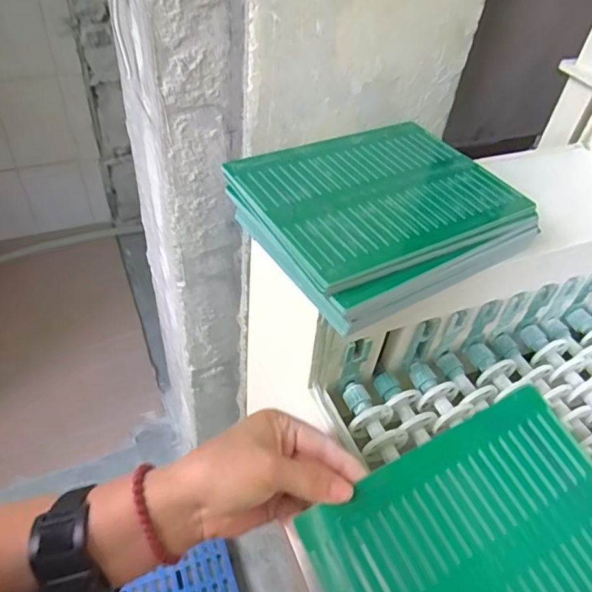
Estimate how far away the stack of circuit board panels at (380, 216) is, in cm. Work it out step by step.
Endpoints: (297, 287), (512, 186)
Physical size: about 19.6 cm
Size in the image = sqrt((512 - 297)^2 + (287 - 186)^2) = 238 px
Focal length: about 500 px
Distance = focal length * physical size / size in the image = 500 * 19.6 / 238 = 41.2 cm
